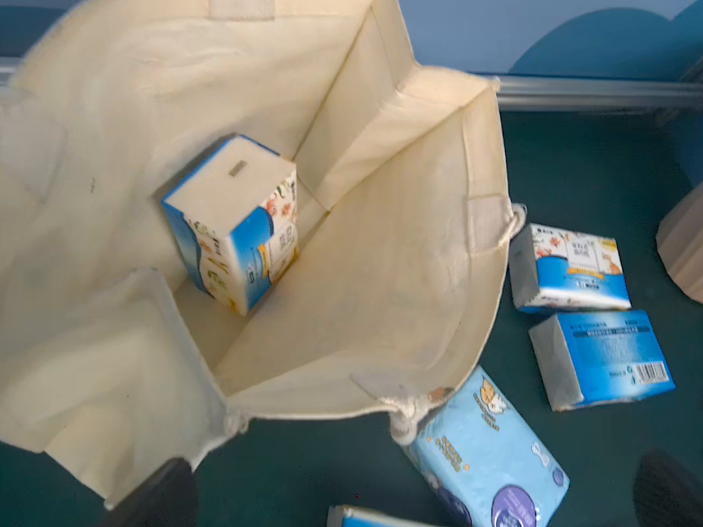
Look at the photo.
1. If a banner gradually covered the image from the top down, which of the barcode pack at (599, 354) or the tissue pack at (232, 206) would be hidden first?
The tissue pack
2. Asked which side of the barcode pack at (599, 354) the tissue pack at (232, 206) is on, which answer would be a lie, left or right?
Right
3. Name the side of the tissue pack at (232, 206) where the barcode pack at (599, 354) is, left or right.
Right
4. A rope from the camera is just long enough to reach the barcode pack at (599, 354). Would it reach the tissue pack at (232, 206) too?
Yes
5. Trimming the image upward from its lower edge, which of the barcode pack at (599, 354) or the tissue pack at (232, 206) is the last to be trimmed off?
The tissue pack
